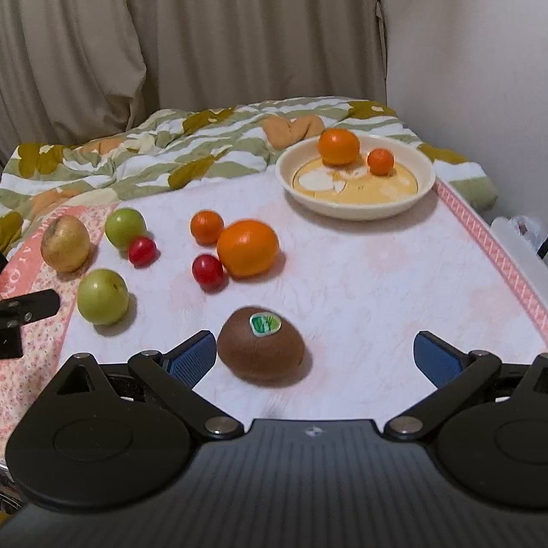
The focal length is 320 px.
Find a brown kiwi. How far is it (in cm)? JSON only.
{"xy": [261, 352], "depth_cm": 20.2}
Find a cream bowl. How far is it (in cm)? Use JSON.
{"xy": [428, 186], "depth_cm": 33.3}
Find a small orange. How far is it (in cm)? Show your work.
Position in the image: (380, 161)
Opposite edges: (366, 162), (394, 162)
Size in the image = 394 − 366 = 28 px
Physical size ≈ 3.7 cm
Depth = focal length × physical size / size in the image = 320 × 3.7 / 28 = 42.3 cm
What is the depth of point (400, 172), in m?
0.411
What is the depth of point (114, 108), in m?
1.137
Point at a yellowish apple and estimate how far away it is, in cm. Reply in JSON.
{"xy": [65, 243], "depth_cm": 28.3}
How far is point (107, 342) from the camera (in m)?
0.244
